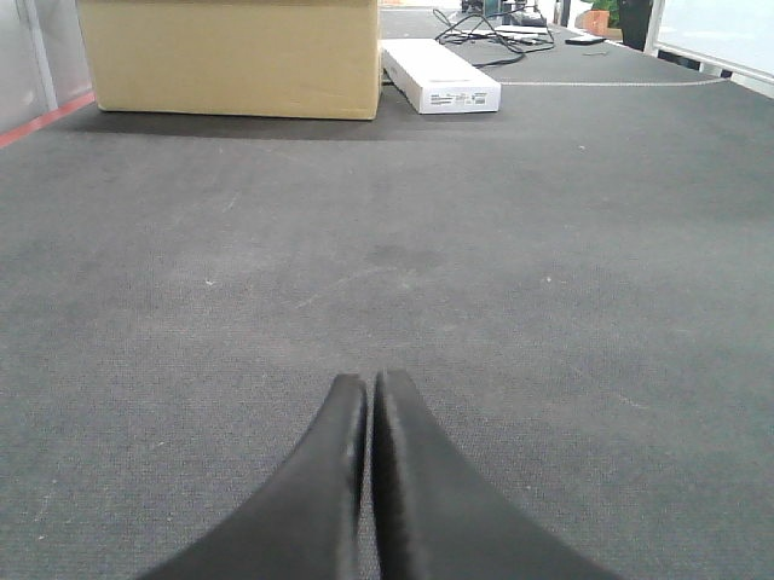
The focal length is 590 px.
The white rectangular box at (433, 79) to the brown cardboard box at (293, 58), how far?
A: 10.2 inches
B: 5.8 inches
A
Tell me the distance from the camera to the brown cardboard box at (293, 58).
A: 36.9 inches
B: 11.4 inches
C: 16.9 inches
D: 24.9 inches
A
